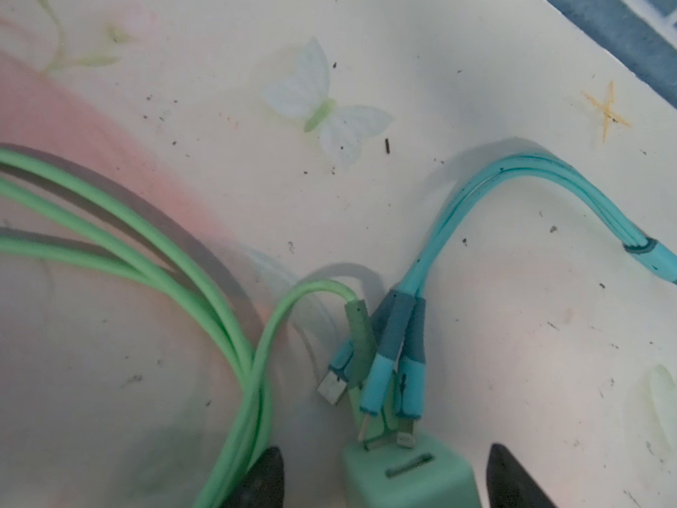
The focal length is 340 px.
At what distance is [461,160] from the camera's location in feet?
0.441

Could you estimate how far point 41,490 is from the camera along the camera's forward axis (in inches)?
3.54

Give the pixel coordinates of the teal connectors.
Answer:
[413, 346]

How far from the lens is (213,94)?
0.118 meters

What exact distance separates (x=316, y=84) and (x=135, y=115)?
0.190ft

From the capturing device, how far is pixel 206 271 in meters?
0.107

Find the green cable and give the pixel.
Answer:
(122, 228)

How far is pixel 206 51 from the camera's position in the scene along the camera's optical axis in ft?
0.395

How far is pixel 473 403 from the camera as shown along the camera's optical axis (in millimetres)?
116

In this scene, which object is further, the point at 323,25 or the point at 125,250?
the point at 323,25

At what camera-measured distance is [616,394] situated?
13.0cm

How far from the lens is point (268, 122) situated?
120 mm

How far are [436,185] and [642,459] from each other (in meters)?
0.142

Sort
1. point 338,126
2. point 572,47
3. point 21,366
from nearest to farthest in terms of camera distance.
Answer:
point 21,366 → point 338,126 → point 572,47

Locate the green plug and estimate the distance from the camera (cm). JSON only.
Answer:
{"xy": [409, 493], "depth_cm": 7.2}

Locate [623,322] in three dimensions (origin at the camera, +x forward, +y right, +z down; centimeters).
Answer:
(13.7, 13.1, 2.9)

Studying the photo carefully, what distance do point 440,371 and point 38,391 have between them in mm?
113

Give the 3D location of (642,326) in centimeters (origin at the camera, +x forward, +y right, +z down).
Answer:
(14.0, 14.3, 3.2)

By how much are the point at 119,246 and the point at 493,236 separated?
0.415ft

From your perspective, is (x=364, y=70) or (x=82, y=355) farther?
(x=364, y=70)
